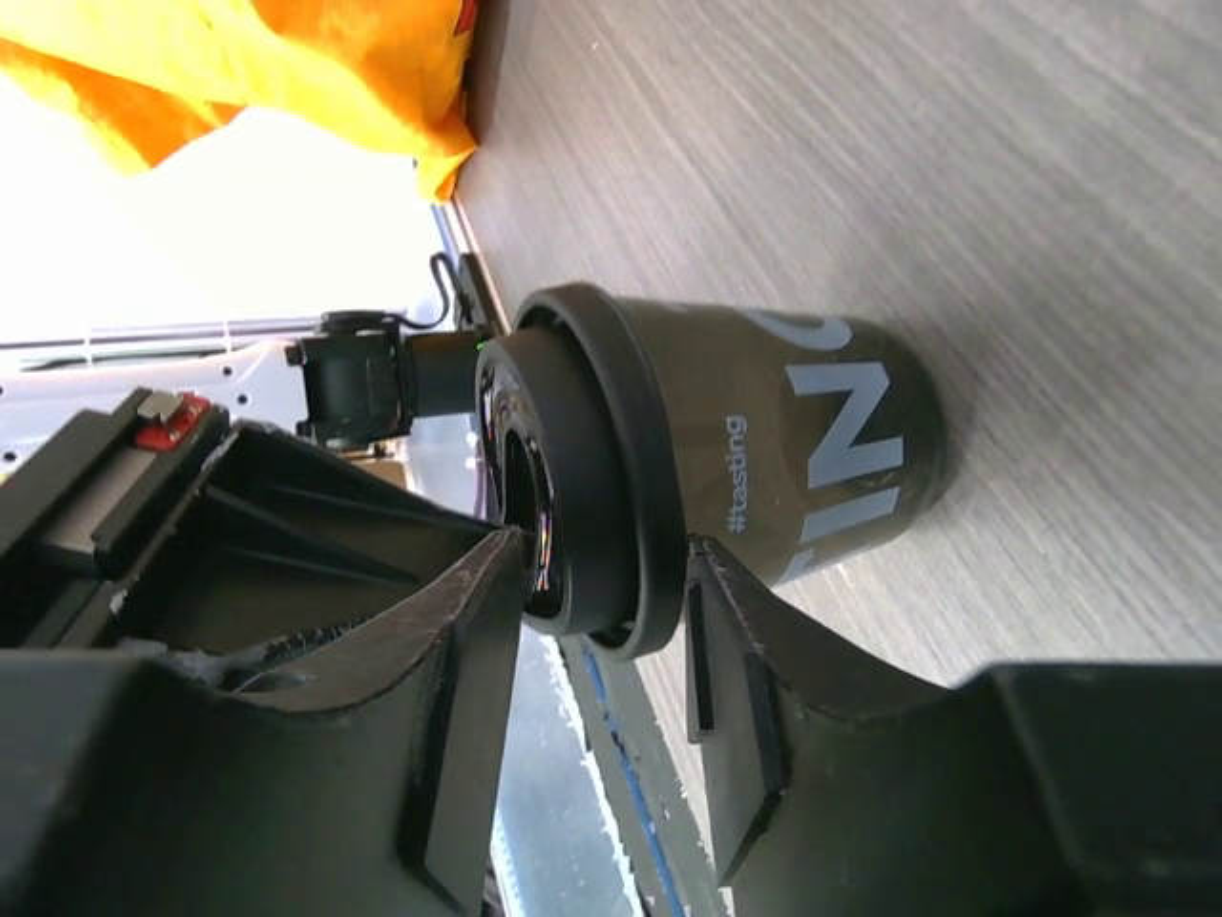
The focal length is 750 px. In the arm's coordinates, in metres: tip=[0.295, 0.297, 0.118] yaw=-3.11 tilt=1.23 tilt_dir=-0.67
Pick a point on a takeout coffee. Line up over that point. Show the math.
Takeout coffee: pixel (821, 449)
Going straight down, the gripper lands at: (804, 517)
Error right in the image ≈ 0.004 m
Error up in the image ≈ 0.016 m
Image right, in the arm's axes = (cos(yaw), sin(yaw)) = (cos(-3.11), sin(-3.11)) = (-1.000, -0.032)
Image up, in the arm's axes = (-sin(yaw), cos(yaw)) = (0.032, -1.000)
Move = error right * image right + error up * image up = 0.004 * (-1.000, -0.032) + 0.016 * (0.032, -1.000) = (-0.003, -0.016) m
Goal = tip + move = (0.295, 0.297) + (-0.003, -0.016) = (0.292, 0.281) m
Distance to move = sqrt((-0.003)^2 + (-0.016)^2) = 0.016 m
Lined up before the move (within 0.02 m)? 0.016 < 0.02, so yes
